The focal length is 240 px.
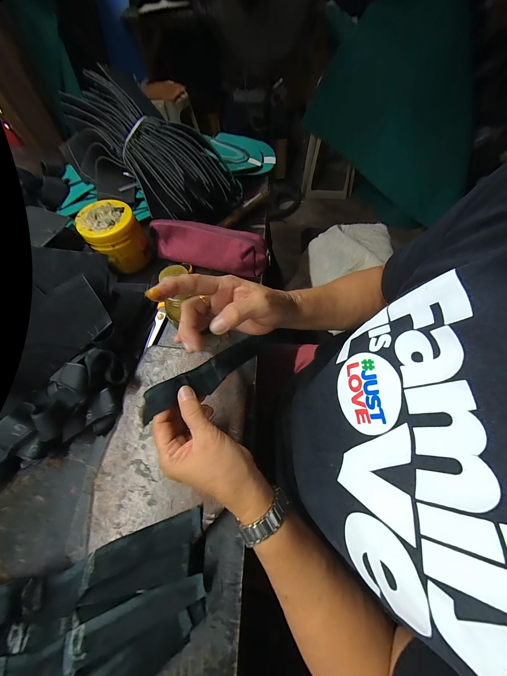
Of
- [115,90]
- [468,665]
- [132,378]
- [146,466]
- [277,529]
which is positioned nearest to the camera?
[468,665]

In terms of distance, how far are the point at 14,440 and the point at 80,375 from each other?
10.2 cm

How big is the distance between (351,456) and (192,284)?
0.698 ft

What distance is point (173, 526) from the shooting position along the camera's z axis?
0.27 metres

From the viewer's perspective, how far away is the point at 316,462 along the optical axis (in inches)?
9.74

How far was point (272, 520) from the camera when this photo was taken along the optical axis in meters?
0.22

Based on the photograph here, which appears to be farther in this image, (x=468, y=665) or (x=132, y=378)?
(x=132, y=378)

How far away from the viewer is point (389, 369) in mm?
201

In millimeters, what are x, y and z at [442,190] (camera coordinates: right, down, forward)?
(1075, -838, 1373)

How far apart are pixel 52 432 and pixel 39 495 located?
0.09m

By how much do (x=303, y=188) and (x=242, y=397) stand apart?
67.09 inches

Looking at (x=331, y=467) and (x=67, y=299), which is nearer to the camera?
(x=331, y=467)

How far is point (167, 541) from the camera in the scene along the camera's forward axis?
0.26m

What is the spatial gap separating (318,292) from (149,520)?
33.8 centimetres

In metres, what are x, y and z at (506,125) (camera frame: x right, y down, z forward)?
(1.185, -0.996, 1.133)

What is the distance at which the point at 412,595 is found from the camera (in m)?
0.14

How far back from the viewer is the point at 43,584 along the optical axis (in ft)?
0.82

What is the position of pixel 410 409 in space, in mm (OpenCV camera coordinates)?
(117, 53, 179)

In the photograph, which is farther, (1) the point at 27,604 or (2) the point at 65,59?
(2) the point at 65,59

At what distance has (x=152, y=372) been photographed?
0.36 metres

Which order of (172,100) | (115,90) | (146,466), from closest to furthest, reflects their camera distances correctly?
(146,466)
(115,90)
(172,100)

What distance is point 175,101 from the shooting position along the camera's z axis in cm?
137.9

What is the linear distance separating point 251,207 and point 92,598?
2.060ft
